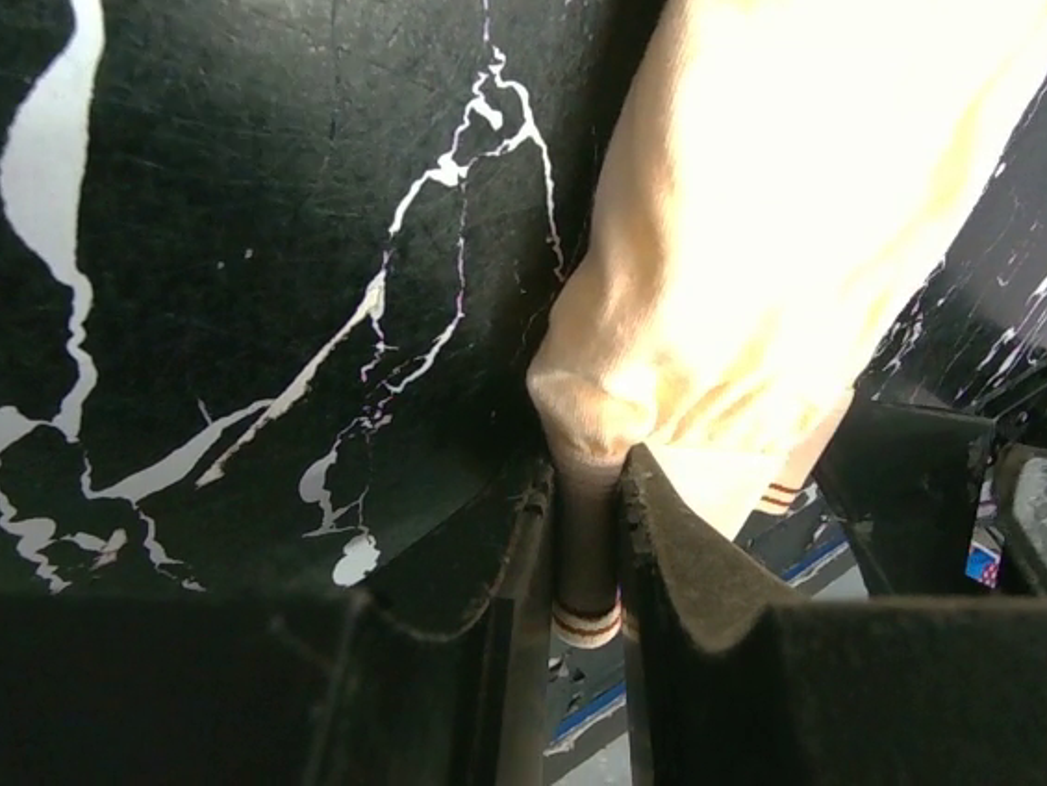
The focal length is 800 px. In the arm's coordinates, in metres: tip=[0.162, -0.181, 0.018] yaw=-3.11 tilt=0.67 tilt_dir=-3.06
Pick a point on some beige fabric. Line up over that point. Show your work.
Beige fabric: at (870, 17)
Spot straight below the gripper: (563, 422)
Offset right in the picture ≈ 0.044 m
Offset up in the picture ≈ 0.072 m
Picture right, in the arm's axes = (cos(yaw), sin(yaw)) = (cos(-3.11), sin(-3.11)) = (-1.000, -0.032)
Picture up, in the arm's axes = (-sin(yaw), cos(yaw)) = (0.032, -1.000)
Move = offset right · picture right + offset up · picture up = 0.044 · (-1.000, -0.032) + 0.072 · (0.032, -1.000) = (-0.042, -0.073) m
Target = tip + move = (0.162, -0.181) + (-0.042, -0.073) = (0.120, -0.254) m
Distance to move = √((-0.042)² + (-0.073)²) = 0.084 m
Lined up before moving (within 0.02 m)? 0.084 ≥ 0.02, so no
